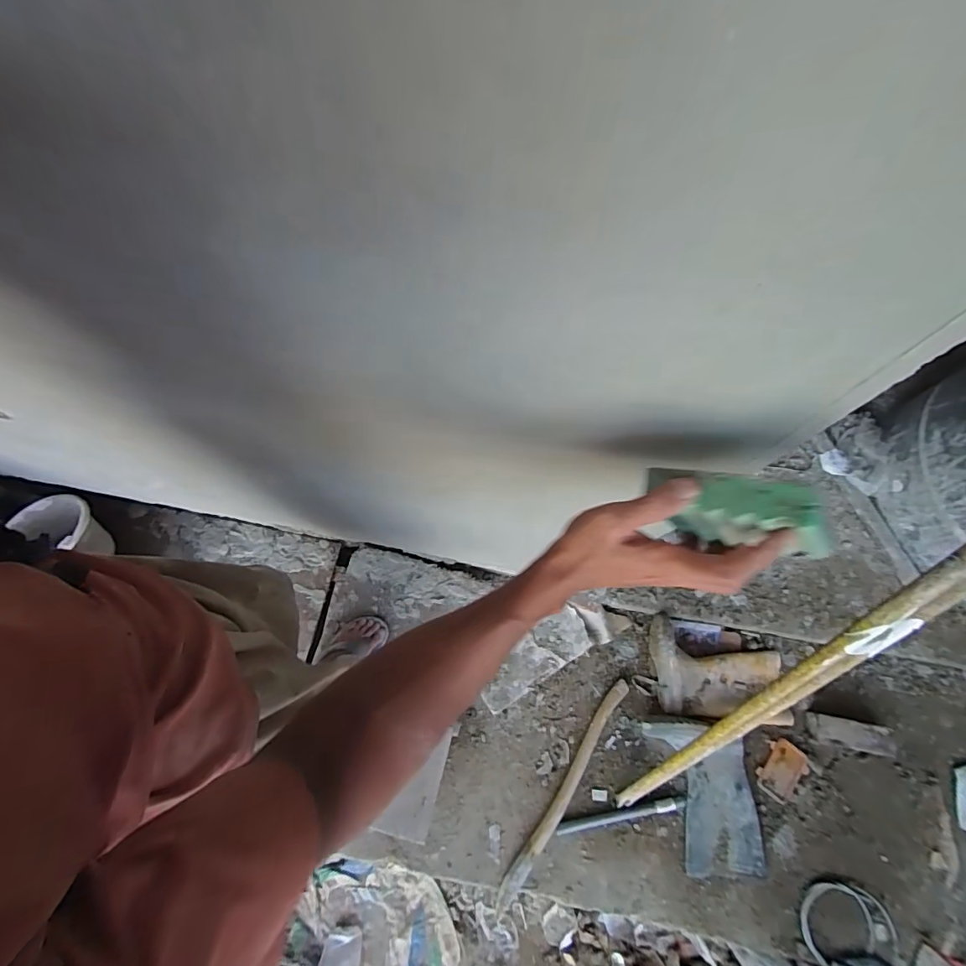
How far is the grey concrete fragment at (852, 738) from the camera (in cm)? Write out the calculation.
Endpoints: (806, 726), (897, 745)
Actual span ≈ 24.9 cm
Apparent span = √((897 - 806)² + (745 - 726)²) = 93 px
Focal length ≈ 470 px
Distance from the camera = focal length · actual span / apparent span = 470 · 24.9 / 93 = 125.8 cm
